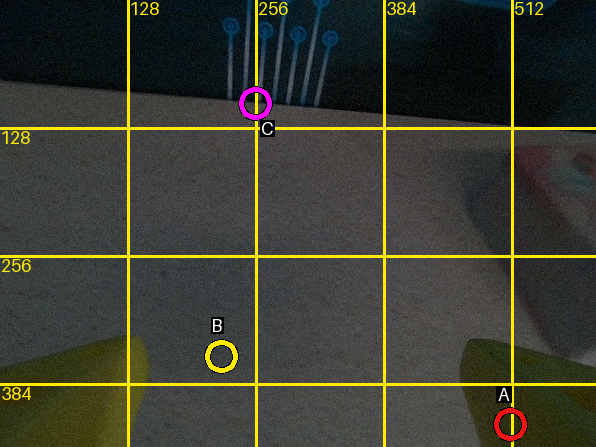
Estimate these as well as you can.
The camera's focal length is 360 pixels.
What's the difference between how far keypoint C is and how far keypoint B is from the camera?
The gap is 200 millimetres.
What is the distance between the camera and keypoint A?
It's 72 millimetres away.
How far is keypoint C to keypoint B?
Approximately 316 millimetres.
